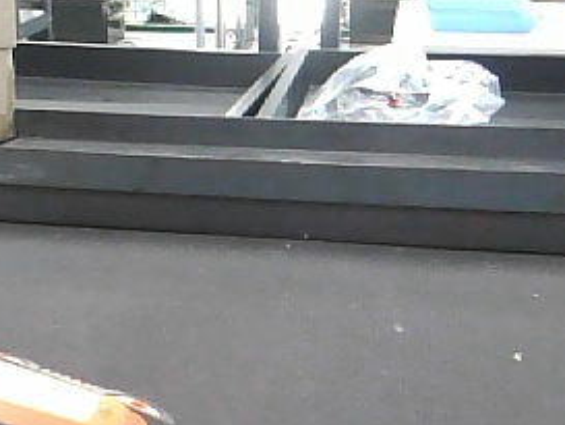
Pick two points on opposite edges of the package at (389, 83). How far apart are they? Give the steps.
Actual size: about 26.0 cm
Edge pixels: (325, 81), (496, 87)
Apparent size = sqrt((496 - 325)^2 + (87 - 81)^2) = 171 px
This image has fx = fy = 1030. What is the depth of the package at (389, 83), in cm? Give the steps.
Distance from the camera = focal length * actual size / apparent size = 1030 * 26.0 / 171 = 156.6 cm
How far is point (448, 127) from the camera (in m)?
1.129
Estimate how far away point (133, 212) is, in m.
0.979
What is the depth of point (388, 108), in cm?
150.8
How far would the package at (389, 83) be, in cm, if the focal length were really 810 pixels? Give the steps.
Distance from the camera = focal length * actual size / apparent size = 810 * 26.0 / 171 = 123.2 cm
